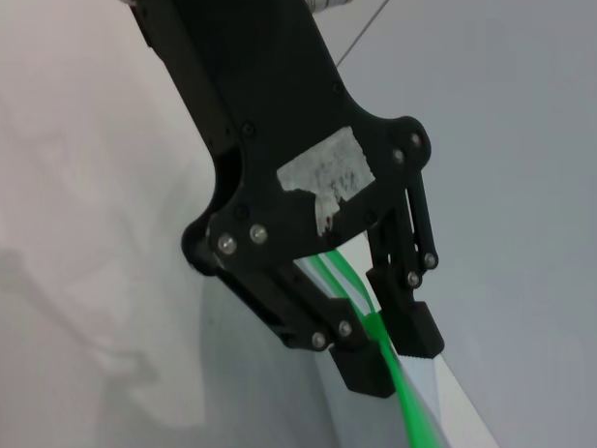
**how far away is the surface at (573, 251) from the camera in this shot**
430 millimeters

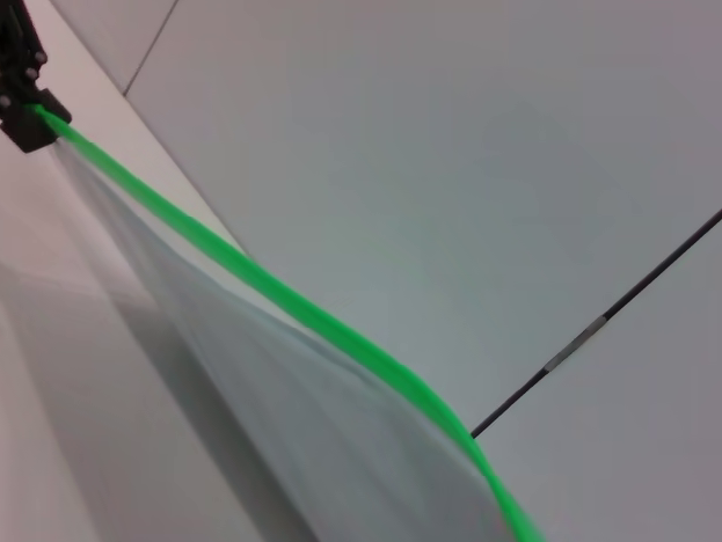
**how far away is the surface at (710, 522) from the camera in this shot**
377 millimeters

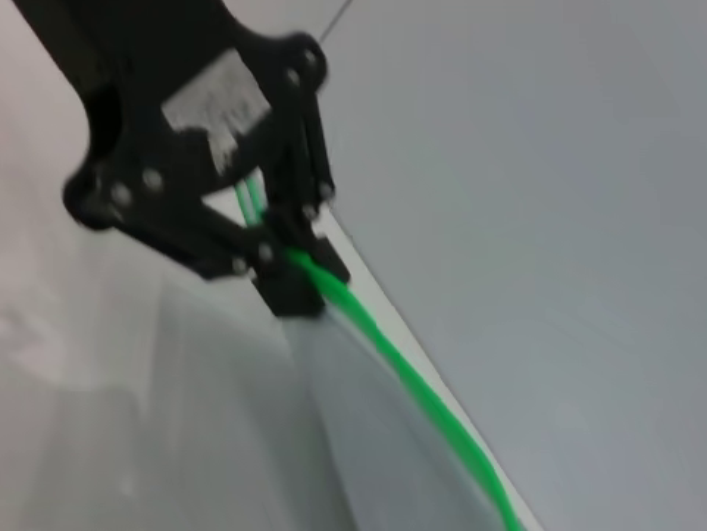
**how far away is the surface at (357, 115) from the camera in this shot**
591 millimeters

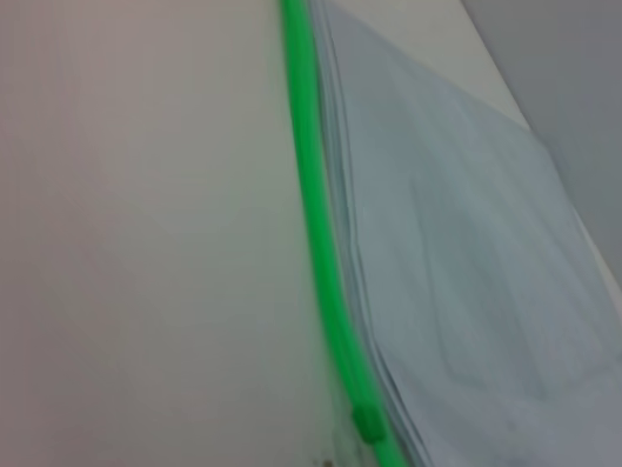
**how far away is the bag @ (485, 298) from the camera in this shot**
318 millimeters

